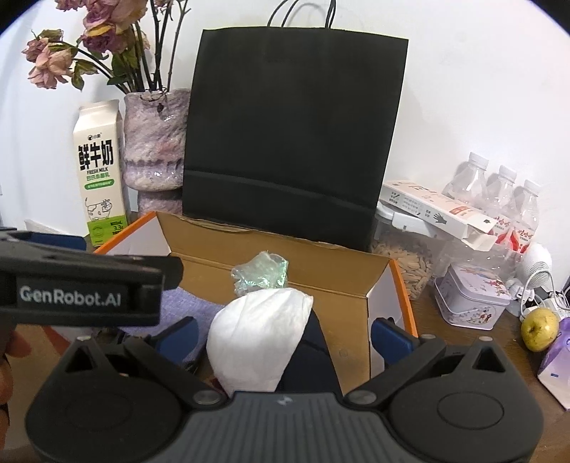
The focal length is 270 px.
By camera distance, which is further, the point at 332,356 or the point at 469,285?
the point at 469,285

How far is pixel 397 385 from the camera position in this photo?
0.060 m

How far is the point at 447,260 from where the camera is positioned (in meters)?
0.344

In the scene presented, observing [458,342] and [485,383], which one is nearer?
[485,383]

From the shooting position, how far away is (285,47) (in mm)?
223

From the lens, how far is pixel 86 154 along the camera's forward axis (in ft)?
0.931

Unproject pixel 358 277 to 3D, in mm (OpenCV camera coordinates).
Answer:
(92, 25, 325)

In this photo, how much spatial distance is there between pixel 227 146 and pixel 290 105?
9.2 centimetres

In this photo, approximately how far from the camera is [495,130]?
0.278 m

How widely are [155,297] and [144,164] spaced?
1.012 feet

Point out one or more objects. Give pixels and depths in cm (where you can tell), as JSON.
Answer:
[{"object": "pear", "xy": [539, 329]}, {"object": "plastic wad", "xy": [259, 272], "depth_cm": 27.8}, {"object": "glove box", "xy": [438, 210], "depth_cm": 25.9}, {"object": "tin", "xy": [470, 299], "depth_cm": 28.5}]

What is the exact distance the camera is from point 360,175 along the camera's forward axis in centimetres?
26.8

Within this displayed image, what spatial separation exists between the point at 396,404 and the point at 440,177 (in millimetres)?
402

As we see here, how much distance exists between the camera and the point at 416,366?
0.068 m

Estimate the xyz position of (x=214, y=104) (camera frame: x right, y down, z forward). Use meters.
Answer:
(-0.085, -0.186, 0.275)

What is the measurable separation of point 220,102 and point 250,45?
0.081 meters

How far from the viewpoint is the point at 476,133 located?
293 millimetres

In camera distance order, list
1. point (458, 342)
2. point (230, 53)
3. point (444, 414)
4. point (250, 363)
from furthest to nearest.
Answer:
point (458, 342) > point (230, 53) > point (250, 363) > point (444, 414)
